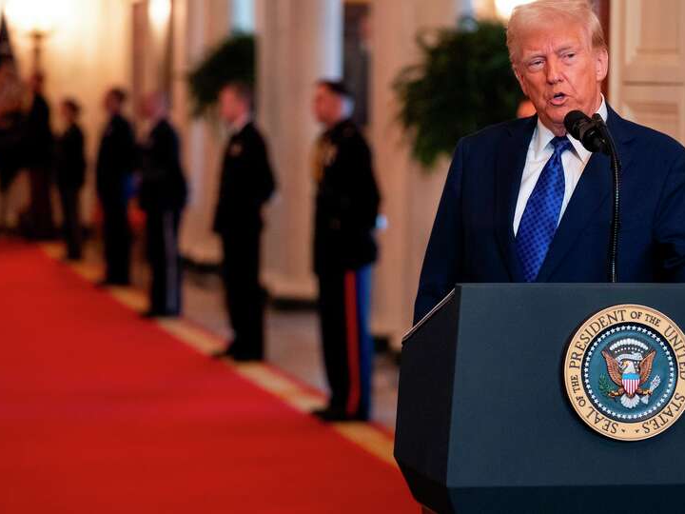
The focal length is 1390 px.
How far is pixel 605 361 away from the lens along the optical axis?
2129mm

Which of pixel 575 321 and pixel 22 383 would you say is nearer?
pixel 575 321

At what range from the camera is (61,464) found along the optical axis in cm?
597

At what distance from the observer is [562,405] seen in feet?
7.00

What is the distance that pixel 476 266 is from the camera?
2.71 meters

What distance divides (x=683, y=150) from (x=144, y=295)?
35.5ft

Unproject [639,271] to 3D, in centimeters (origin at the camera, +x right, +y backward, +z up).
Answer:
(56, -261, -3)

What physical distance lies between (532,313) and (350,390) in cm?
500

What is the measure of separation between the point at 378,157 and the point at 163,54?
7.69 meters

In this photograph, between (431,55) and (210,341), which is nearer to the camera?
(431,55)

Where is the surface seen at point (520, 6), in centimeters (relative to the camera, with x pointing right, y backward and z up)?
(34, -265, 48)

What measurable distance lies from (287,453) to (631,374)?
419cm

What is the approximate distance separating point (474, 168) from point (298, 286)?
8.94m

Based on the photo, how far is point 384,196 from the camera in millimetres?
9402

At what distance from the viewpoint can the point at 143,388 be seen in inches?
318

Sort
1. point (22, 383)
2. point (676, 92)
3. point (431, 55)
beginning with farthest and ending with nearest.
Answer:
point (22, 383), point (431, 55), point (676, 92)

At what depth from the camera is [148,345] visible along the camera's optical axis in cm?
987

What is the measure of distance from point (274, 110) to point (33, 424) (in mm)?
5466

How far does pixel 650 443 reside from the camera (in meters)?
2.16

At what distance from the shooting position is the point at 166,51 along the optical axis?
1650 centimetres

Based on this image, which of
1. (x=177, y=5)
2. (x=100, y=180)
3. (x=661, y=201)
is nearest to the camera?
(x=661, y=201)

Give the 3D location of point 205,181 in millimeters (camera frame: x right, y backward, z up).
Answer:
(-1425, -14552, 790)

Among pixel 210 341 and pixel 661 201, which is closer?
pixel 661 201
